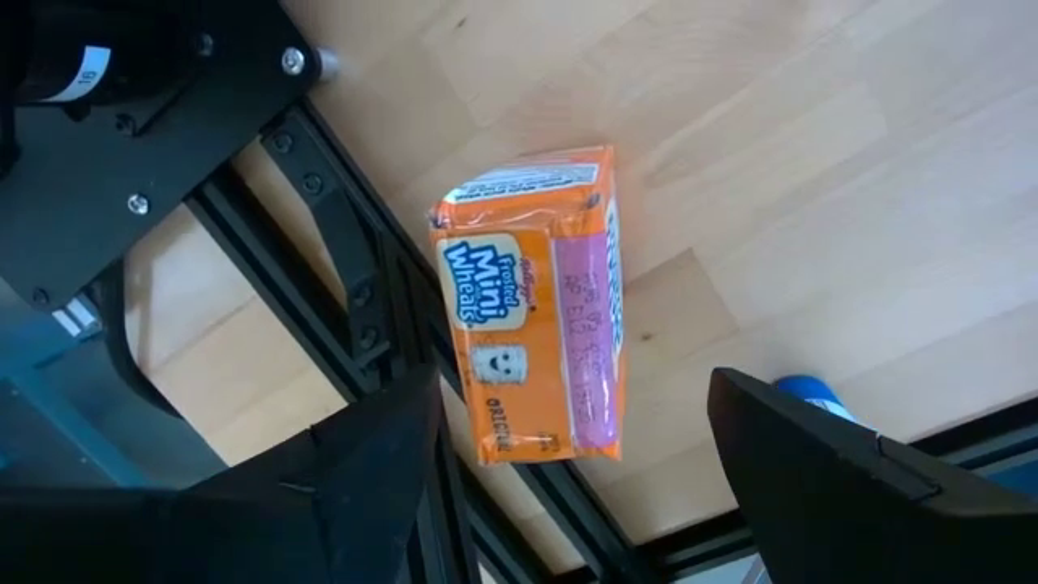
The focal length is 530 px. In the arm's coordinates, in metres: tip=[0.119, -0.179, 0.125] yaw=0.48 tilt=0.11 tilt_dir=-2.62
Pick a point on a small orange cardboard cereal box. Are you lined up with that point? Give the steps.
Small orange cardboard cereal box: pixel (524, 224)
Spot straight below the gripper: (573, 364)
Gap right in the picture ≈ -0.011 m
Gap up in the picture ≈ 0.031 m
Picture right, in the arm's axes = (cos(yaw), sin(yaw)) = (cos(0.48), sin(0.48)) = (0.887, 0.462)
Picture up, in the arm's axes = (-sin(yaw), cos(yaw)) = (-0.462, 0.887)
Move = gap right * picture right + gap up * picture up = -0.011 * (0.887, 0.462) + 0.031 * (-0.462, 0.887) = (-0.024, 0.022) m
New position = tip + move = (0.119, -0.179) + (-0.024, 0.022) = (0.095, -0.157) m
Distance to move = sqrt((-0.024)^2 + 0.022^2) = 0.033 m
Lined up (within 0.02 m)? 0.033 >= 0.02, so no
